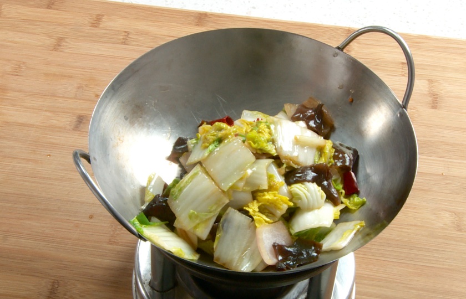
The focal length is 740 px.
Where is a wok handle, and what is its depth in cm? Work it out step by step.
Position in the image: (98, 191)
Edge pixels: (72, 151), (143, 240)
Size in pixels = sqrt((143 - 72)**2 + (240 - 151)**2) = 114 px
Real size ~ 7.8 cm
Depth = focal length * real size / size in pixels = 740 * 7.8 / 114 = 50.6 cm
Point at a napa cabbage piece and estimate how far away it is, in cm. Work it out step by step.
Position in the image: (196, 202)
Edge pixels: (196, 235), (198, 164)
Size in pixels = sqrt((198 - 196)**2 + (235 - 164)**2) = 71 px
Real size ~ 5.4 cm
Depth = focal length * real size / size in pixels = 740 * 5.4 / 71 = 56.3 cm
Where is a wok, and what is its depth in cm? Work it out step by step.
Position in the image: (251, 87)
Edge pixels: (92, 120), (411, 125)
Size in pixels = sqrt((411 - 92)**2 + (125 - 120)**2) = 319 px
Real size ~ 27.4 cm
Depth = focal length * real size / size in pixels = 740 * 27.4 / 319 = 63.6 cm
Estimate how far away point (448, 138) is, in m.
0.726
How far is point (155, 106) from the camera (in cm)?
64.6
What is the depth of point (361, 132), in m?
0.629
